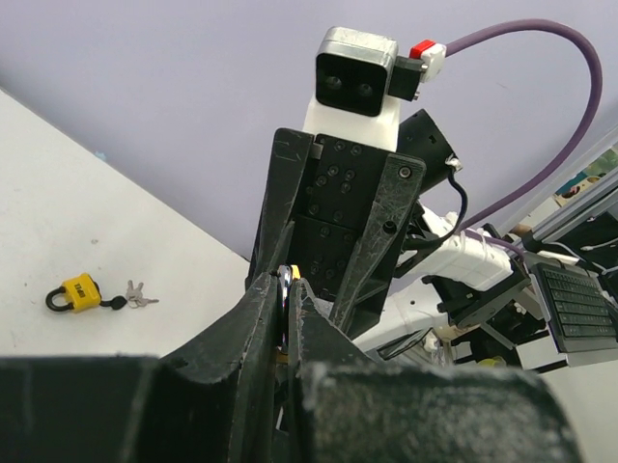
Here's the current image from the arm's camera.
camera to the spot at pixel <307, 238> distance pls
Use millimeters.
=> Approx. 252 millimeters.
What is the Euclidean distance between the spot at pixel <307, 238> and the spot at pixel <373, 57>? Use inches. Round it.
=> Approx. 4 inches.
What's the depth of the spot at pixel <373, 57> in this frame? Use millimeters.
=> Approx. 224 millimeters.
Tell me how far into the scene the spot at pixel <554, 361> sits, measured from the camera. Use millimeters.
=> Approx. 1762 millimeters.
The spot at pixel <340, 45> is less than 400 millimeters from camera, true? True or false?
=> True.
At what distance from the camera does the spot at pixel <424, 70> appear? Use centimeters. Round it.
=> Approx. 24 centimeters.
